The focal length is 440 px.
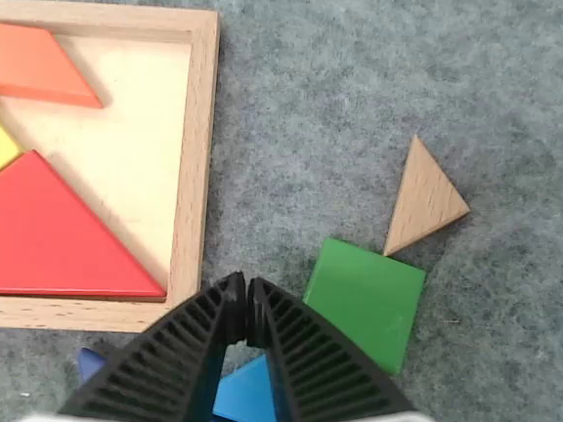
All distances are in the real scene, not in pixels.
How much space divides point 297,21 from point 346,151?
61 millimetres

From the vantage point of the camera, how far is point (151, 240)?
0.156 meters

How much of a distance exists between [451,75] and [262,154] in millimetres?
83

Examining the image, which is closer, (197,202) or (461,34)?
(197,202)

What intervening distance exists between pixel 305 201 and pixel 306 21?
0.257ft

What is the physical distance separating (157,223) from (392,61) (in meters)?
0.114

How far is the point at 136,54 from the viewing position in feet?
0.573

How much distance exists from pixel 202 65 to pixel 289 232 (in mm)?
72

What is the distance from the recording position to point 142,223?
15.8 cm

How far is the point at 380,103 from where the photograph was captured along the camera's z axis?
0.178 meters

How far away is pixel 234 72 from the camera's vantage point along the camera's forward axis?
0.588 ft

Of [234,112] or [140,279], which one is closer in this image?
[140,279]

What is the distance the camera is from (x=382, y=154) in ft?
0.567

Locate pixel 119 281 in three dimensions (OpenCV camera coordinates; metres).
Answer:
(-0.053, 0.023, 0.143)

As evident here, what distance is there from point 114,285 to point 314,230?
2.83 inches

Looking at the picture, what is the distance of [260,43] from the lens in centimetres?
18.3

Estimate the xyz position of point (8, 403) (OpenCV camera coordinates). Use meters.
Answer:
(-0.090, 0.064, 0.143)

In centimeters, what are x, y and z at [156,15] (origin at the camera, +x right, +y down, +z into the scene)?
(-4.9, -7.7, 17.4)

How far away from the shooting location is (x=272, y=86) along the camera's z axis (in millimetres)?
179

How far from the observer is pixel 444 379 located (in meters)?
0.153
